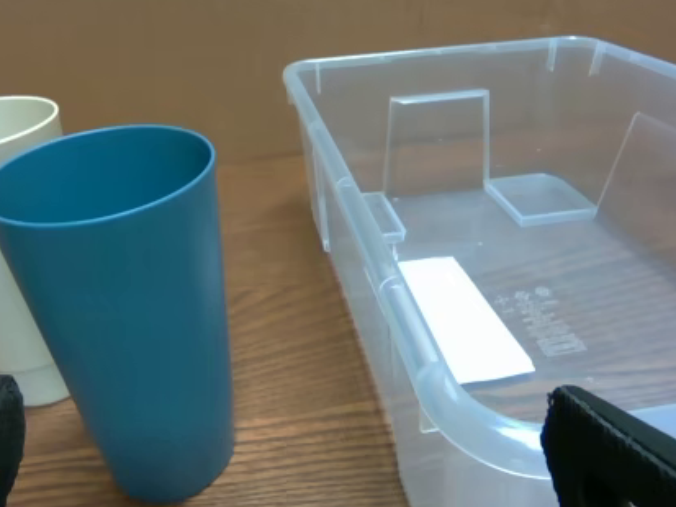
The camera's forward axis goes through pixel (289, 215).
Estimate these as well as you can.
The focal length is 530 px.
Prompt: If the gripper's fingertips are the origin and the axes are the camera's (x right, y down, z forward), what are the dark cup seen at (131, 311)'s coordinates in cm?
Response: (-5.6, 0.1, 9.6)

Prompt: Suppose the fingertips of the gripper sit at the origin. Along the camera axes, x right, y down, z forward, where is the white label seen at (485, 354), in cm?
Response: (12.2, 5.2, 23.3)

